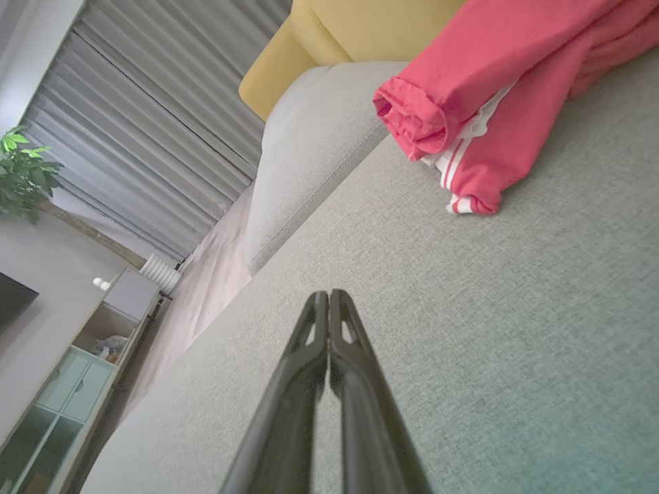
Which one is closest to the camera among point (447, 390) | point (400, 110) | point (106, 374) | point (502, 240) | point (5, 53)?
point (447, 390)

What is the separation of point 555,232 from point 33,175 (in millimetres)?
3734

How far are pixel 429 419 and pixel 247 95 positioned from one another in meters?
3.075

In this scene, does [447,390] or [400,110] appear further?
[400,110]

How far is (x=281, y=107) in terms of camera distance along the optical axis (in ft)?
6.905

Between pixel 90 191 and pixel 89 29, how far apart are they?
1536mm

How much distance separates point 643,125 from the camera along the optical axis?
166 millimetres

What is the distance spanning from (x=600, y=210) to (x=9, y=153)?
12.784 feet

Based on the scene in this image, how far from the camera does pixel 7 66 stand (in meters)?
3.018

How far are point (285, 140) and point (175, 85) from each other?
2.914 m

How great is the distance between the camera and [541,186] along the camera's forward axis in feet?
0.612

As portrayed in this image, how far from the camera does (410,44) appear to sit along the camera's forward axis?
2.395 feet

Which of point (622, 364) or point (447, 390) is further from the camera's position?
point (447, 390)

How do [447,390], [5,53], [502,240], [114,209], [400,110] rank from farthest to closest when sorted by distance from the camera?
[114,209], [5,53], [400,110], [502,240], [447,390]

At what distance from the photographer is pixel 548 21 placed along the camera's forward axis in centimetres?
18.5

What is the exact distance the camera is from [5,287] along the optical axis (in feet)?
7.504

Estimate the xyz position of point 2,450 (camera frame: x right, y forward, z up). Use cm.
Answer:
(-166.6, 154.4, -102.9)

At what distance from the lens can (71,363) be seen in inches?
78.15

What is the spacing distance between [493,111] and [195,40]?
3.745 meters

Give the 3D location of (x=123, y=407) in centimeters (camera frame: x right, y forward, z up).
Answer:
(-135.2, 209.7, -105.2)

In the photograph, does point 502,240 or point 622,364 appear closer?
point 622,364

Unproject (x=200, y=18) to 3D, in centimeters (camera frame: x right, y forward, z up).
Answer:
(-116.0, 313.1, 205.0)

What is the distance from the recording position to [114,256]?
3.338 meters
